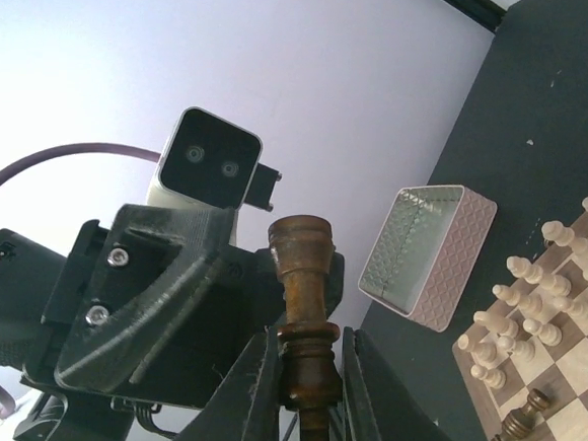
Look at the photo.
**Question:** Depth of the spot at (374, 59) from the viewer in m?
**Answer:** 0.693 metres.

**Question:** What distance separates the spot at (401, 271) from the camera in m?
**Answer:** 0.615 metres.

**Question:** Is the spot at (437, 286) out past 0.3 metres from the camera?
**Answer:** Yes.

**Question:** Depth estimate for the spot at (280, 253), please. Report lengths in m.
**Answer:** 0.102 metres.

